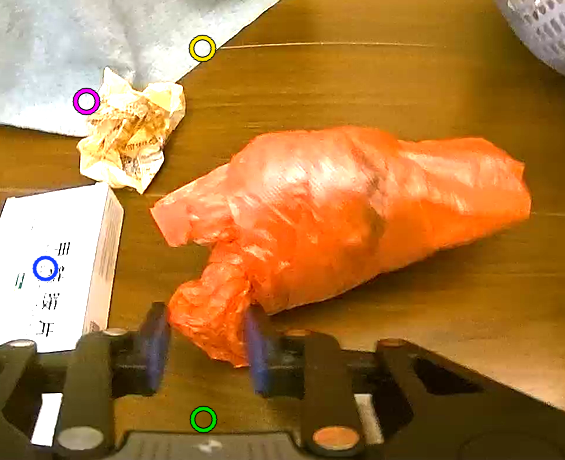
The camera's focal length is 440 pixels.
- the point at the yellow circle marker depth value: 31.0 cm
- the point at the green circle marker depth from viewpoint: 17.1 cm
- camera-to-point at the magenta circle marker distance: 27.5 cm
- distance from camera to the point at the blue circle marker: 19.0 cm
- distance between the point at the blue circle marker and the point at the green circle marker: 10.4 cm
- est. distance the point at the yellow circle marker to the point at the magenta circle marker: 9.7 cm
